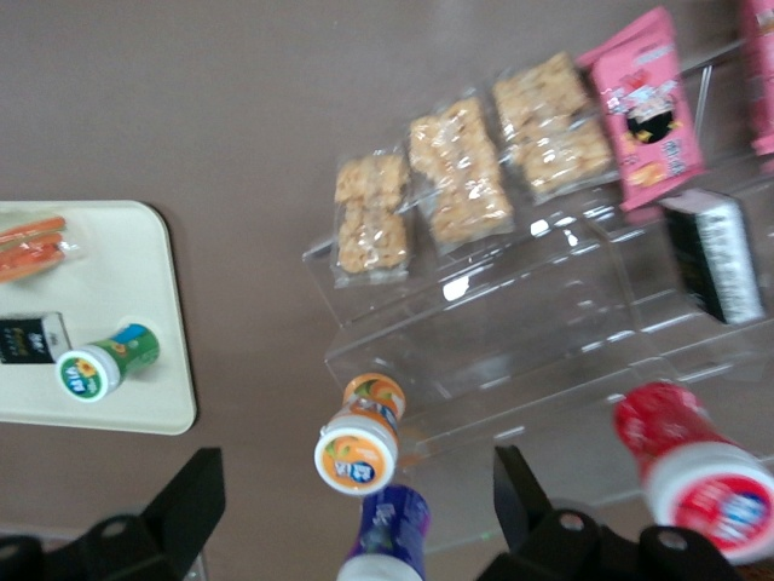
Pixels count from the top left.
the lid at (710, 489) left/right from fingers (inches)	right by 6.2
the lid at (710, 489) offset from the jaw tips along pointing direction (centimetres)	5.3
